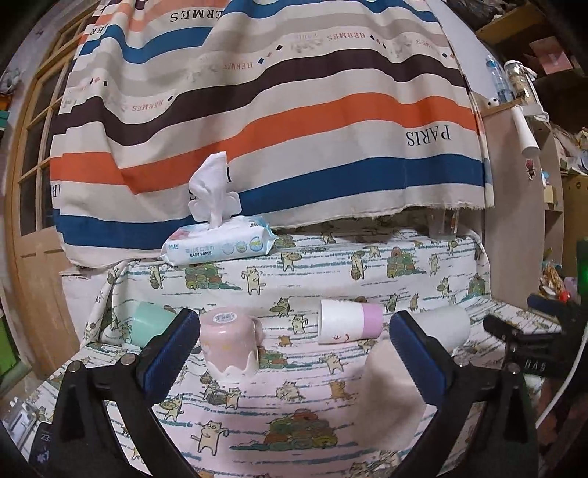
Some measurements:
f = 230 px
striped hanging cloth in frame	YES.
green cup pixel	(149, 325)
pink cup position in the image	(230, 346)
the spot at (183, 207) distance to camera	45 cm.
pixel of the white-and-pink cup	(349, 322)
